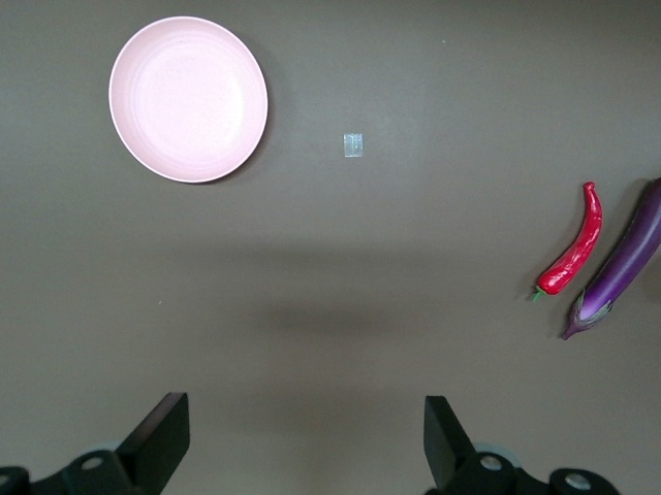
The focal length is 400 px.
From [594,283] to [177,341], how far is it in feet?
1.962

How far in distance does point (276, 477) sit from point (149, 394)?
23.6 cm

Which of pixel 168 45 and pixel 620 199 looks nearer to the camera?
pixel 168 45

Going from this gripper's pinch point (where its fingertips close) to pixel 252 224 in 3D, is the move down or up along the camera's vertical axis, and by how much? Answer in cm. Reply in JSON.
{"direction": "up", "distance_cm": 10.0}

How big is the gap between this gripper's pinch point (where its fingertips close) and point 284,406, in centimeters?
47.4

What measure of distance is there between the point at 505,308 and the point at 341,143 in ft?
1.082

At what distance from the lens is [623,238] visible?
1.816ft

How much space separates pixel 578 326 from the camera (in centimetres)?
55.7

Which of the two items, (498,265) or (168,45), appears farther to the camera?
(498,265)

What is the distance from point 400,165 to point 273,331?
0.966 feet

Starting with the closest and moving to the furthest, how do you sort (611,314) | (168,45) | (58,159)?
(168,45) → (58,159) → (611,314)

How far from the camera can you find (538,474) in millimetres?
621

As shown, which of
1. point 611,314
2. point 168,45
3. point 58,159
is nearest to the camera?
point 168,45

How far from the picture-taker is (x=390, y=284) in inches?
22.30

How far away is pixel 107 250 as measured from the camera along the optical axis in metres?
0.559

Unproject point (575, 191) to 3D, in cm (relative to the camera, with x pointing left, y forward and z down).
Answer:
(-33.1, 54.2, -8.3)

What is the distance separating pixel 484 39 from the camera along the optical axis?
0.507 meters

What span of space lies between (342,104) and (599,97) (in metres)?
0.337

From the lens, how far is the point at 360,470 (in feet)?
2.038

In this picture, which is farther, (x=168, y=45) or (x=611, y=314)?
(x=611, y=314)

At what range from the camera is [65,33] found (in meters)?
0.507

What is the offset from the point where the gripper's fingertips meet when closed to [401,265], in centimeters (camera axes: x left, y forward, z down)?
(-10.5, 39.7, -4.3)

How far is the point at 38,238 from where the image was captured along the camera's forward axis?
0.556 m

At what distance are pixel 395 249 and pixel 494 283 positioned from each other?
151 millimetres

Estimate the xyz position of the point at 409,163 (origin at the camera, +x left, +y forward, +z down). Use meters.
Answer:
(-0.101, 0.536, -0.119)

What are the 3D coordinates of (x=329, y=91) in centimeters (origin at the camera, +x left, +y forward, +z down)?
(0.5, 51.9, -20.9)

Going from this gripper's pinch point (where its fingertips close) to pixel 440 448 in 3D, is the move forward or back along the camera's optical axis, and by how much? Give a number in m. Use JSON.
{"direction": "back", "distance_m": 0.039}
